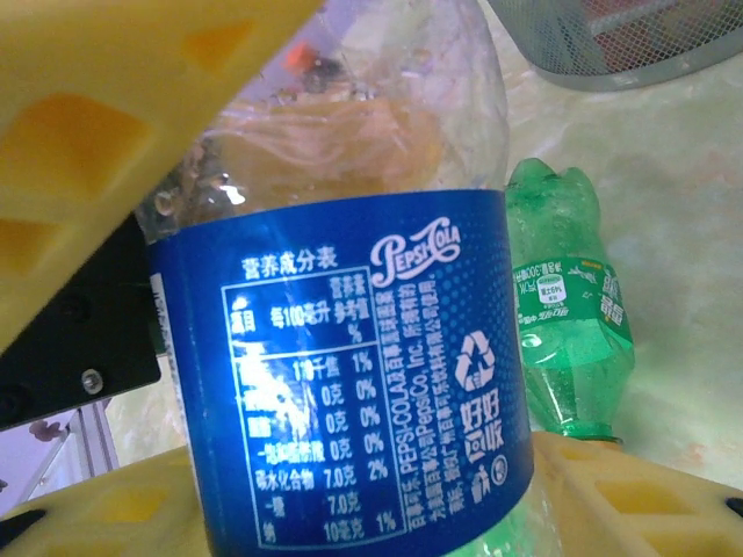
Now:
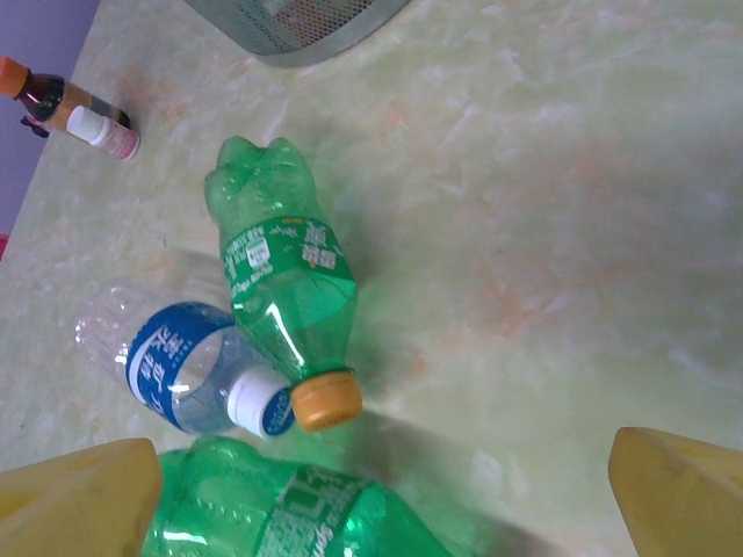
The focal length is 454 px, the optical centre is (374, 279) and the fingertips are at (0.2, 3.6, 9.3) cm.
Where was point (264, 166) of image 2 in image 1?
[558, 196]
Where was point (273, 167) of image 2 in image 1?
[568, 199]
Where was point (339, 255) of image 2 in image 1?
[624, 311]
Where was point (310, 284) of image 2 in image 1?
[602, 340]
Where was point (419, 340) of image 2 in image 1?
[699, 432]
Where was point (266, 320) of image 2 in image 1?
[544, 362]
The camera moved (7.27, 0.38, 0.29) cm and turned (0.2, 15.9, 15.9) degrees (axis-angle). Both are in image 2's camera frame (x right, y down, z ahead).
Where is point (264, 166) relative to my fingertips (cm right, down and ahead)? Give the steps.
Match in image 1: (558, 196)
Lens distortion: small
Without the rotation = (558, 196) rotated by (-0.2, -15.9, -15.9) degrees = (397, 175)
Disparity in x = 397 − 264 = 133 px
Pixels from centre = 397 − 374 = 23 px
Depth = (focal length × move right − pixels from centre × move ahead) / disparity = (454 × 7.27 − 23 × 0.29) / 133 = (3300.58 − 6.67) / 133 = 3293.91 / 133 = 24.8 cm
Right of the camera = (x − centre x) × depth / focal length = (264 − 374) × 24.8 / 454 = -6.0 cm
Down from the camera = (y − centre y) × depth / focal length = (166 − 279) × 24.8 / 454 = -6.2 cm
From the fingertips = (right, down, depth) − fingertips = (-6.0, -6.2, 24.8) − (0.2, 3.6, 9.3) = (-6.2, -9.8, 15.5) cm
Is that point where the fingertips would close? no
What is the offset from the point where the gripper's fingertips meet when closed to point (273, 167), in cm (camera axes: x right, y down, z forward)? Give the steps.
Match in image 1: (568, 199)
Lens distortion: small
Without the rotation = (568, 199) rotated by (-0.2, -15.9, -15.9) degrees = (407, 176)
Disparity in x = 407 − 273 = 134 px
Pixels from centre = 407 − 374 = 33 px
Depth = (focal length × move right − pixels from centre × move ahead) / disparity = (454 × 7.27 − 33 × 0.29) / 134 = (3300.58 − 9.57) / 134 = 3291.01 / 134 = 24.6 cm
Right of the camera = (x − centre x) × depth / focal length = (273 − 374) × 24.6 / 454 = -5.5 cm
Down from the camera = (y − centre y) × depth / focal length = (167 − 279) × 24.6 / 454 = -6.1 cm
From the fingertips = (right, down, depth) − fingertips = (-5.5, -6.1, 24.6) − (0.2, 3.6, 9.3) = (-5.7, -9.7, 15.3) cm
Is that point where the fingertips would close? no
